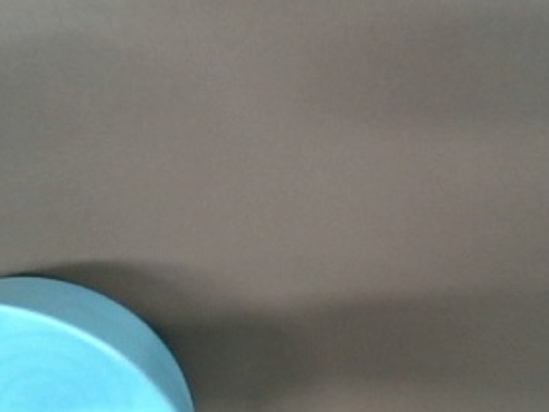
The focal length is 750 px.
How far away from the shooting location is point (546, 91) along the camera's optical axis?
210mm

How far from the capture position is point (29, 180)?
0.732 ft

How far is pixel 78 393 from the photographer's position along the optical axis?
0.793 feet

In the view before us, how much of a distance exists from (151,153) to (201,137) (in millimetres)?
16

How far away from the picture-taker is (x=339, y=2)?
0.673ft

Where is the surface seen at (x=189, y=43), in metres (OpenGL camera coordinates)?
(-0.024, 0.046, -0.210)

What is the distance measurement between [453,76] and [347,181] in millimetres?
43

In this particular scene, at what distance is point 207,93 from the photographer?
214mm

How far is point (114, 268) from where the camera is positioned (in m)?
0.231

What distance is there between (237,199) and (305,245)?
0.025m

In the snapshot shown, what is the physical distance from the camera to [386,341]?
0.235m

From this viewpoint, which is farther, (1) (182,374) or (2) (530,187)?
(1) (182,374)

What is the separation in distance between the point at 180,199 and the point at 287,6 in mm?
64

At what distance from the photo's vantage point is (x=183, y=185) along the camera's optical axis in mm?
222

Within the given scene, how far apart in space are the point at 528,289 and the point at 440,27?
0.085 metres

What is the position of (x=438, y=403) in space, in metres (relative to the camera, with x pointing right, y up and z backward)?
(0.053, -0.064, -0.241)

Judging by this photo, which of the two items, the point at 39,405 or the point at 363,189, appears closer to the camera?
the point at 363,189

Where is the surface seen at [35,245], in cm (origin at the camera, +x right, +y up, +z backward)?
(-7.3, -1.2, -22.9)

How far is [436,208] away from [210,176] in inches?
2.66

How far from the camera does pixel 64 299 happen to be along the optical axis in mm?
206

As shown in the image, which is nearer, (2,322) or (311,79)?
(311,79)
